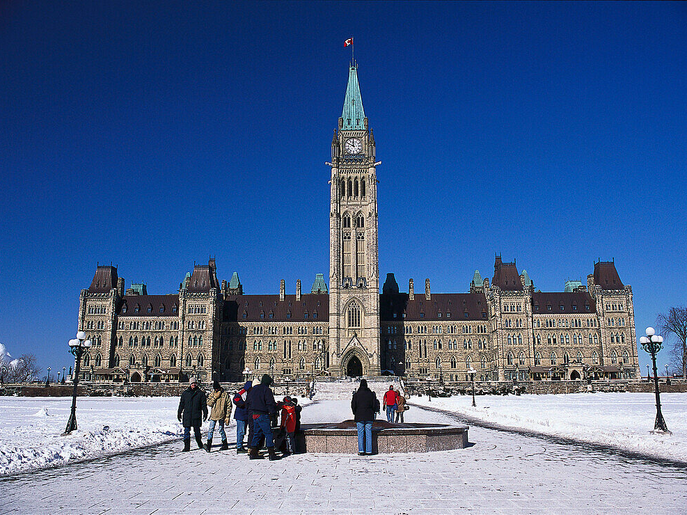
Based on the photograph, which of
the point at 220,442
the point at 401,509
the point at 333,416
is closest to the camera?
the point at 401,509

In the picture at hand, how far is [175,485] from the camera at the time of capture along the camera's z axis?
11.1 metres

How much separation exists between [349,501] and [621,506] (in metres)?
4.28

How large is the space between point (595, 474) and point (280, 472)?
258 inches

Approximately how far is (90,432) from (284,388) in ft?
174

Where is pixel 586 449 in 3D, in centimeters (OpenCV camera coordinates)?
(685, 543, 1637)

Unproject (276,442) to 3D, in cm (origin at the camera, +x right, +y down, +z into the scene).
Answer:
(-171, 476, 1499)

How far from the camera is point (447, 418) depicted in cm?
2936

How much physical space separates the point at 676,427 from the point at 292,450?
619 inches

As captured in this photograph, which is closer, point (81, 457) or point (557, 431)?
point (81, 457)

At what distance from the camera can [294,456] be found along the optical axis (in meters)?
14.8

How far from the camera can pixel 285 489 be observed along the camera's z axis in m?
10.6

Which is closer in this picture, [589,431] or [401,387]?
[589,431]

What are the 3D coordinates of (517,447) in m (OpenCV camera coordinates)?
(5.11, 5.57, 17.06)

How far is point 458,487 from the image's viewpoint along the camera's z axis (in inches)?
419

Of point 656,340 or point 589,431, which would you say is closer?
point 589,431

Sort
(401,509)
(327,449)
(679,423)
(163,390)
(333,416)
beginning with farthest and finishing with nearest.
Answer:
(163,390) → (333,416) → (679,423) → (327,449) → (401,509)

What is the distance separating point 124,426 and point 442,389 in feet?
170

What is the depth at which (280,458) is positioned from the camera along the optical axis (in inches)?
568

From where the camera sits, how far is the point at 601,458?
14443mm

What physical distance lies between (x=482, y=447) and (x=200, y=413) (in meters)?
8.14

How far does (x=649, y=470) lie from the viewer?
41.5 ft

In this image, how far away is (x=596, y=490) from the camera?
10.4 metres
